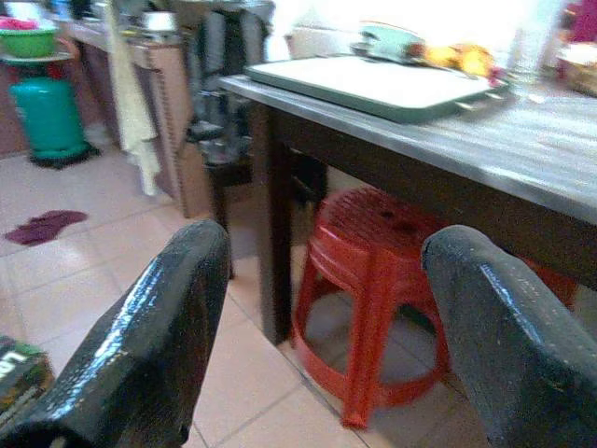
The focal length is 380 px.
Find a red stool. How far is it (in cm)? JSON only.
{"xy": [367, 237], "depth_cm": 66.8}
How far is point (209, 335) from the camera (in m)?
0.085
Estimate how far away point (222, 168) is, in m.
1.021
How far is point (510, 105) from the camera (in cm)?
51.2
